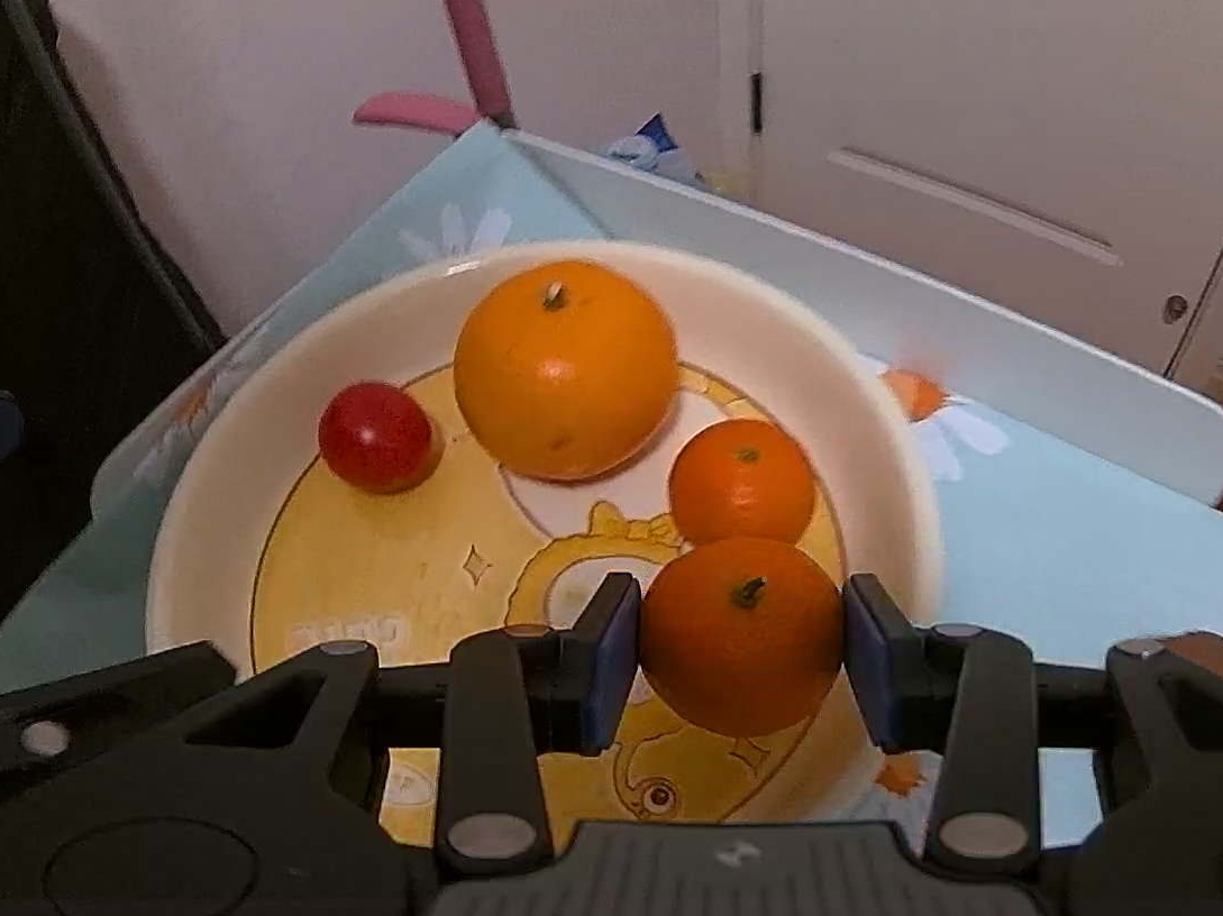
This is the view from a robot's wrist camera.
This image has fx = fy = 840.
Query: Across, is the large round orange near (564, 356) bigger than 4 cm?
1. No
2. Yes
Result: 2
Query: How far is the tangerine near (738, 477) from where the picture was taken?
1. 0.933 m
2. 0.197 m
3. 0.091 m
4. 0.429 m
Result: 2
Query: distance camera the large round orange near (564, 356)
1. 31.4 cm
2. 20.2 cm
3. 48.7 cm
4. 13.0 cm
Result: 2
